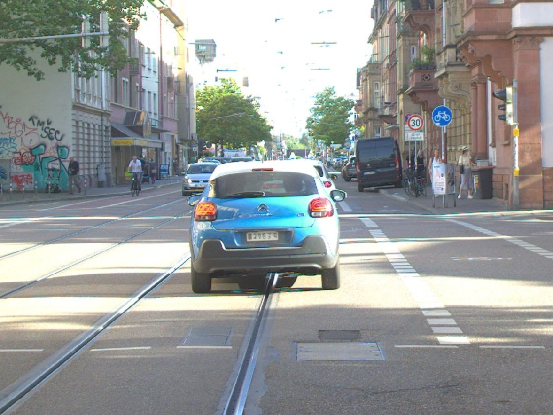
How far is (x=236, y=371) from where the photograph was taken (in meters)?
11.7

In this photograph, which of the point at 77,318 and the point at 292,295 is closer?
the point at 77,318

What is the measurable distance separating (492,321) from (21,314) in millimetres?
4760

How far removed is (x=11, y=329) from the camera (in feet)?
48.5

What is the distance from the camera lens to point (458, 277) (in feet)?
64.5

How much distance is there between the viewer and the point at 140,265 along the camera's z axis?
76.5 feet

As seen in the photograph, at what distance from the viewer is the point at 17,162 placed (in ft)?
260

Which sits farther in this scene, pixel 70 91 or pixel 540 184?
pixel 70 91

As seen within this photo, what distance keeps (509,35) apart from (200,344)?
107 ft

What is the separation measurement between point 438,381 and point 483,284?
25.3ft

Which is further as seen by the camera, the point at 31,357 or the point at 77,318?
the point at 77,318

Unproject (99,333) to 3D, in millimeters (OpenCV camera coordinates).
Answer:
(-1555, 1100, 14203)

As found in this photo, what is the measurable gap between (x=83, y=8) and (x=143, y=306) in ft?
177

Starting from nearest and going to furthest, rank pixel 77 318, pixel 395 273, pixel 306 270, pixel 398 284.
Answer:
pixel 77 318, pixel 306 270, pixel 398 284, pixel 395 273

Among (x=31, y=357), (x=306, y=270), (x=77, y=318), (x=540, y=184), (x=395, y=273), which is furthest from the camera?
(x=540, y=184)

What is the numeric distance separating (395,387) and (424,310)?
5077mm

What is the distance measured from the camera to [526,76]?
44845 millimetres

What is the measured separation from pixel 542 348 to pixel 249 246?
201 inches

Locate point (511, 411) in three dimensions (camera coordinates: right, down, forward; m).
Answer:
(1.46, 1.25, 9.96)

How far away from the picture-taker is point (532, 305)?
53.2ft

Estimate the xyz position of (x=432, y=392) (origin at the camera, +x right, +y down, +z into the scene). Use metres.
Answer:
(1.03, 1.22, 10.69)

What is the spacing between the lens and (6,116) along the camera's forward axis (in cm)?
7957

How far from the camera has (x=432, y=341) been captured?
1341 cm
